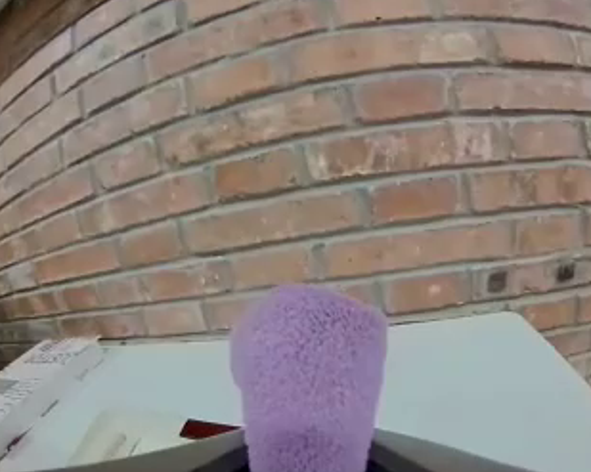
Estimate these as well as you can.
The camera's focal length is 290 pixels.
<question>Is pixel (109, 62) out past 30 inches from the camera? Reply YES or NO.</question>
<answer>NO</answer>
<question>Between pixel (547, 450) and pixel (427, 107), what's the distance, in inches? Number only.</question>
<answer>13.7</answer>
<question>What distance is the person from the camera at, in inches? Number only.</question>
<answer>Person not visible</answer>
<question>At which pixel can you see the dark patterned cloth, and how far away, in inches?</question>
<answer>Not in frame</answer>
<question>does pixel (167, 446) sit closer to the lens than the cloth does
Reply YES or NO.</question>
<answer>NO</answer>
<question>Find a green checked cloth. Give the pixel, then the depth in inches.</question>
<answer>No green checked cloth in this image</answer>
